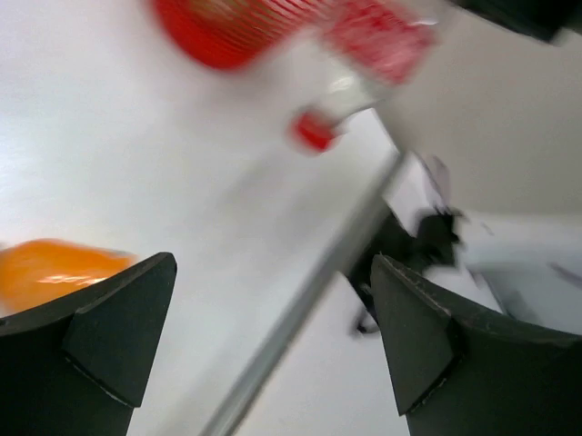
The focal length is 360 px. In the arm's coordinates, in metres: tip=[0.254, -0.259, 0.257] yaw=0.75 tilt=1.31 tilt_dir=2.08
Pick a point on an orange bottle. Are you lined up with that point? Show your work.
Orange bottle: at (41, 270)
Where the gripper would land if lowered vertically: (100, 304)
Offset right in the picture ~ -0.057 m
Offset up in the picture ~ 0.016 m
Picture right, in the arm's axes = (cos(yaw), sin(yaw)) = (cos(0.75), sin(0.75)) = (0.732, 0.682)
Picture up, in the arm's axes = (-sin(yaw), cos(yaw)) = (-0.682, 0.732)
Move = offset right * picture right + offset up * picture up = -0.057 * (0.732, 0.682) + 0.016 * (-0.682, 0.732) = (-0.053, -0.027) m
Goal = tip + move = (0.254, -0.259) + (-0.053, -0.027) = (0.201, -0.286) m
Distance to move = sqrt((-0.053)**2 + (-0.027)**2) = 0.059 m
Lined up (within 0.02 m)? 0.059 >= 0.02, so no
